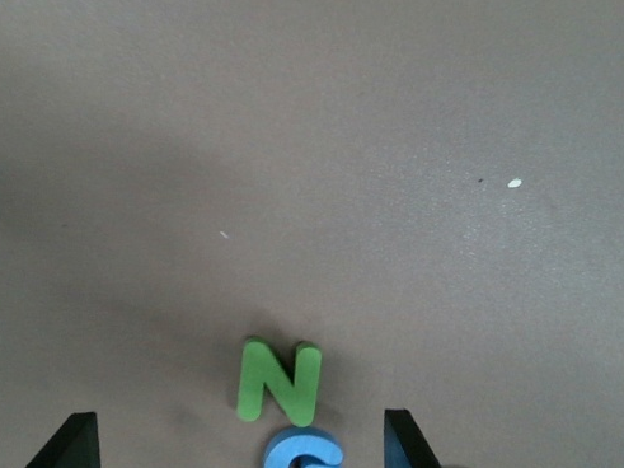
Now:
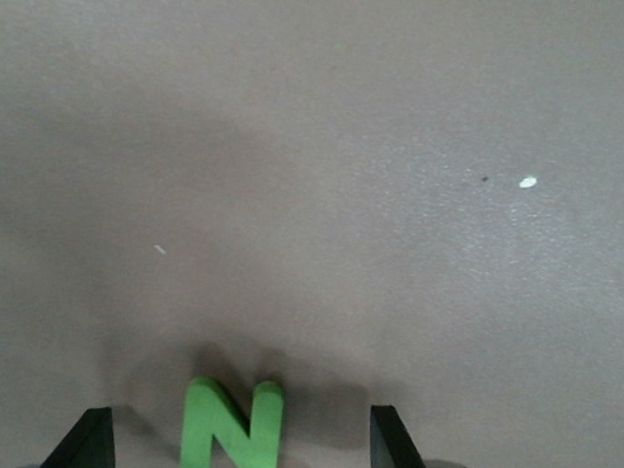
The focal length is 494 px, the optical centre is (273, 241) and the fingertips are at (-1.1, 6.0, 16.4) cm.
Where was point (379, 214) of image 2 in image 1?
[397, 207]
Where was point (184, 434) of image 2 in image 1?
[242, 381]
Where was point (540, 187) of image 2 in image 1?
[524, 187]
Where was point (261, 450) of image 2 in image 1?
[302, 396]
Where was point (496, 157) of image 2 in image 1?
[489, 163]
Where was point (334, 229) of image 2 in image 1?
[361, 219]
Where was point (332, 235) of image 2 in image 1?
[359, 224]
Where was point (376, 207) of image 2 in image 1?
[395, 202]
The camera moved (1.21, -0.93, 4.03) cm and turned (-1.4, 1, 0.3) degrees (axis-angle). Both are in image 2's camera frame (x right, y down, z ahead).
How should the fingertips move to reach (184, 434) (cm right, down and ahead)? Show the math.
Match in image 1: (242, 381)
Lens distortion: small
With the camera's turn undone = (242, 381) rotated by (1.4, -1, -0.3) degrees = (234, 368)
Parallax in y = 368 - 434 = -66 px
Pixels from centre = 368 - 241 = 127 px
Depth = (focal length * move down - pixels from centre * move ahead) / parallax = (494 * (-0.93) - 127 * 4.03) / (-66) = (-459.42 - 511.81) / (-66) = -971.23 / (-66) = 14.7 cm
Right of the camera = (x - centre x) * depth / focal length = (184 - 273) * 14.7 / 494 = -2.6 cm
Down from the camera = (y - centre y) * depth / focal length = (434 - 241) * 14.7 / 494 = 5.7 cm
From the fingertips = (right, down, depth) - fingertips = (-2.6, 5.7, 14.7) - (-1.1, 6.0, 16.4) = (-1.5, -0.3, -1.7) cm
Between the fingers? yes
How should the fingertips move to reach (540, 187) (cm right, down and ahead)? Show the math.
Match in image 1: (524, 187)
Lens distortion: small
With the camera's turn undone = (524, 187) rotated by (1.4, -1, -0.3) degrees = (514, 174)
Parallax in x = 514 - 540 = -26 px
Pixels from centre = 514 - 273 = 241 px
Depth = (focal length * move right - pixels from centre * move ahead) / parallax = (494 * 1.21 - 241 * 4.03) / (-26) = (597.74 - 971.23) / (-26) = -373.49 / (-26) = 14.4 cm
Right of the camera = (x - centre x) * depth / focal length = (540 - 273) * 14.4 / 494 = 7.8 cm
Down from the camera = (y - centre y) * depth / focal length = (187 - 241) * 14.4 / 494 = -1.6 cm
From the fingertips = (right, down, depth) - fingertips = (7.8, -1.6, 14.4) - (-1.1, 6.0, 16.4) = (8.9, -7.6, -2.0) cm
Between the fingers? no
